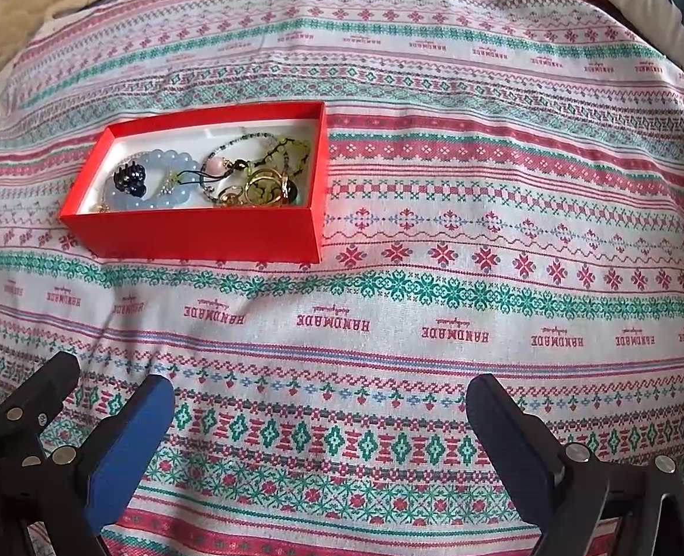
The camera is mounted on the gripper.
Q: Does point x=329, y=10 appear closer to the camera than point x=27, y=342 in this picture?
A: no
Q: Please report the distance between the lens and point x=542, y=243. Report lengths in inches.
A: 8.7 in
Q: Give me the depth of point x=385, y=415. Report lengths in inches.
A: 7.3 in
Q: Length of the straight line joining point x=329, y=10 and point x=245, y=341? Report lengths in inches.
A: 14.8 in
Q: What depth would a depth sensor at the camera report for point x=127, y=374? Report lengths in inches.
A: 7.8 in
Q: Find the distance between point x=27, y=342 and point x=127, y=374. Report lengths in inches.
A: 4.4 in
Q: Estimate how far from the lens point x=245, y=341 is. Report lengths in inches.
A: 8.0 in
